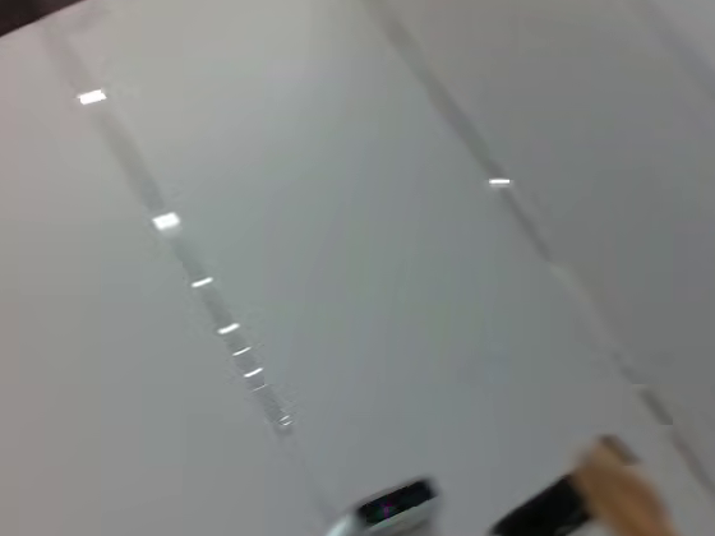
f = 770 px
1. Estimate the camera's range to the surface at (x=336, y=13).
1143 mm
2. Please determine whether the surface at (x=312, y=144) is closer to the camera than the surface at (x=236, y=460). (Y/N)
N
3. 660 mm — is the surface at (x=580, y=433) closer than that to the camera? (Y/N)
N
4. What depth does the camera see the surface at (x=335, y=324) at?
962 mm
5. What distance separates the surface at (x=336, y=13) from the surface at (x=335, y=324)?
478 mm
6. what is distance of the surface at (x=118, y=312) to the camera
947 mm
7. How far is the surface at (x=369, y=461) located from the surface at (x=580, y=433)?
257 mm
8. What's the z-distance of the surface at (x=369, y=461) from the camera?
900 mm
